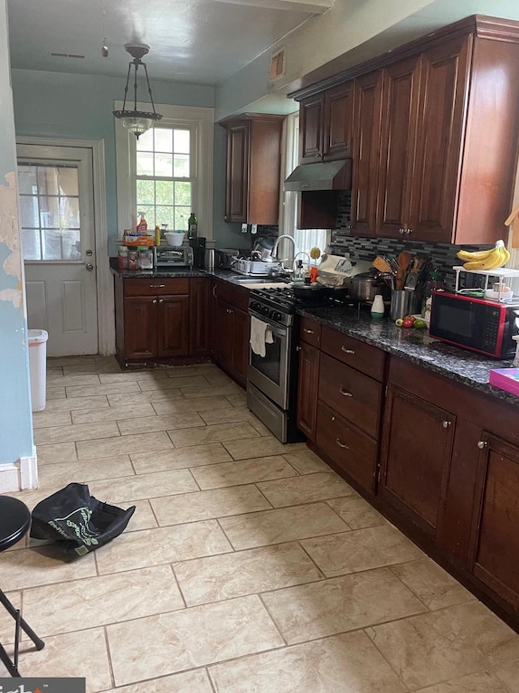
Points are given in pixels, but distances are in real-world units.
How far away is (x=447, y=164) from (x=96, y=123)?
368cm

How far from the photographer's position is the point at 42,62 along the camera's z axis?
4.67 meters

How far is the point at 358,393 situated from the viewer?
114 inches

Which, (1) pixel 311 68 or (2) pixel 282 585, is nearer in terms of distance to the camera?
(2) pixel 282 585

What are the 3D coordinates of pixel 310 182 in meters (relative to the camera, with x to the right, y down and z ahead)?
(0.34, -1.09, 3.78)

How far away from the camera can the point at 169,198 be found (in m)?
5.65

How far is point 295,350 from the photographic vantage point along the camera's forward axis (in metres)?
3.52

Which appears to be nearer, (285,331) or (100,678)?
(100,678)

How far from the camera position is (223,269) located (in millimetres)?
5338

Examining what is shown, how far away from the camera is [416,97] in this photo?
9.43 feet

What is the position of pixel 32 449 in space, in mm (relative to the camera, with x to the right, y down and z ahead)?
(-1198, 540, 3017)

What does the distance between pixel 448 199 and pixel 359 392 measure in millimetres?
1016

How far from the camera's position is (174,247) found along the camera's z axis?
5492mm

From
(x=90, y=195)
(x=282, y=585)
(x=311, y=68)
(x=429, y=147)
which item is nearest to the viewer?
(x=282, y=585)

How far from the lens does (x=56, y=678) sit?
181cm

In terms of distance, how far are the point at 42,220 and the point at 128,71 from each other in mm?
1557

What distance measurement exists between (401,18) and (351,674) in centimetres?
264

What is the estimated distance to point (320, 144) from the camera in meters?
3.85

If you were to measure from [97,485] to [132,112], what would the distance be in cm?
263

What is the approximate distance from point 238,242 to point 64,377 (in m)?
2.23

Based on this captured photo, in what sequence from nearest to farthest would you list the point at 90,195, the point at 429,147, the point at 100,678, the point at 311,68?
1. the point at 100,678
2. the point at 429,147
3. the point at 311,68
4. the point at 90,195

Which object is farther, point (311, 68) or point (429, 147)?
point (311, 68)

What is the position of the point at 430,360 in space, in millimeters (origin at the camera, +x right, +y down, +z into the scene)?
(698, 57, 2356)
